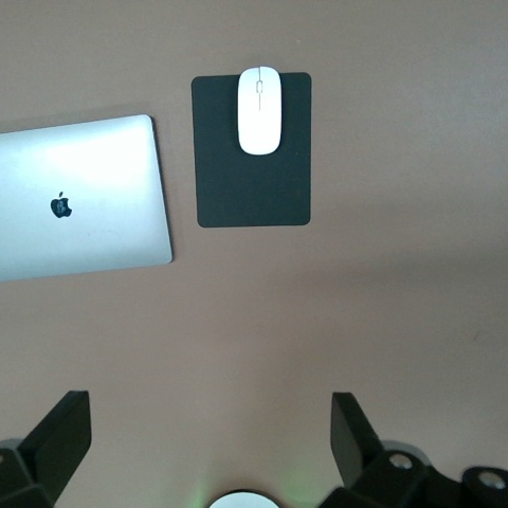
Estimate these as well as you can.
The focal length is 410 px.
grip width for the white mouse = 5.7 centimetres
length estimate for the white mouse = 11.4 centimetres
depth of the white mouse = 54.2 centimetres
